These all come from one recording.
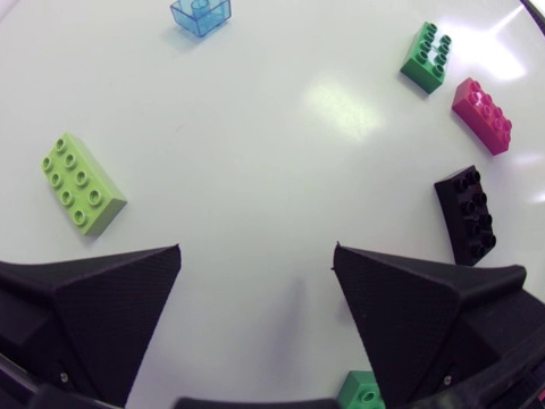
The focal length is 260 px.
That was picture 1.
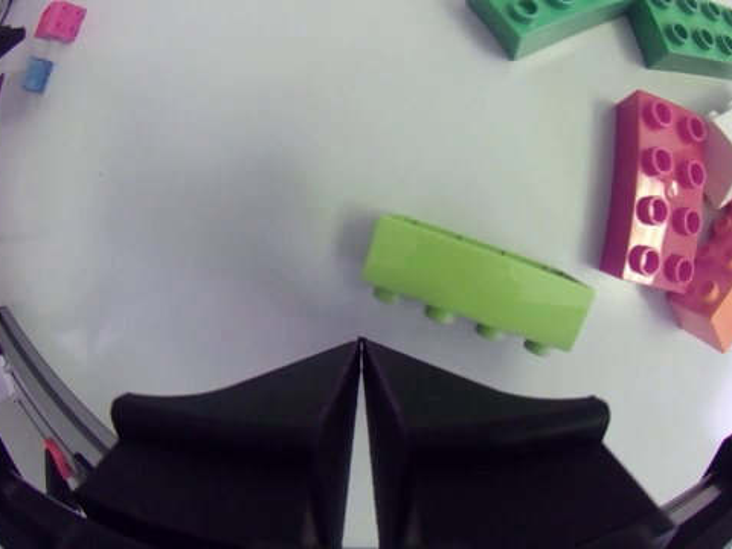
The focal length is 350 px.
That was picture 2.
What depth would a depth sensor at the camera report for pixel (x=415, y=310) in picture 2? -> roughly 12.4 centimeters
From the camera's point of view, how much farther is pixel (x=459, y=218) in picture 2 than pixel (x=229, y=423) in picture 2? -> roughly 6.8 centimeters
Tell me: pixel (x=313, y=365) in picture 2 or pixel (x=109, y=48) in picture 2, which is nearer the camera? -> pixel (x=313, y=365) in picture 2
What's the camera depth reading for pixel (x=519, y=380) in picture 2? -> roughly 11.8 centimeters
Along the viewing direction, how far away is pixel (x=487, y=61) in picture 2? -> roughly 10.2 centimeters
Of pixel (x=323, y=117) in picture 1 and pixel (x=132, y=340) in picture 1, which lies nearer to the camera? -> pixel (x=132, y=340) in picture 1
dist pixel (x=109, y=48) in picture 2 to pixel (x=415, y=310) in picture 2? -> roughly 25.4 centimeters
